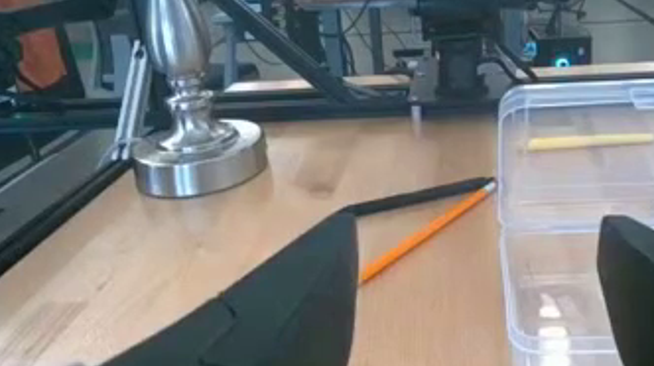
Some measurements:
> Which is the far one, pixel column 347, row 162 or pixel column 62, row 119?
pixel column 62, row 119
> Has pixel column 473, row 148 got more than 100cm of space between it and the camera? Reply YES or NO.
NO
> Depth to pixel column 160, row 225, please. In cm, please. Leave out the unit.
57.7
> How far into the scene is pixel column 530, row 353, counting from the camera, in cm? Leave out the unit.
32.2
> Camera-to-pixel column 113, row 300 range, in cm? Leave out the unit.
47.5
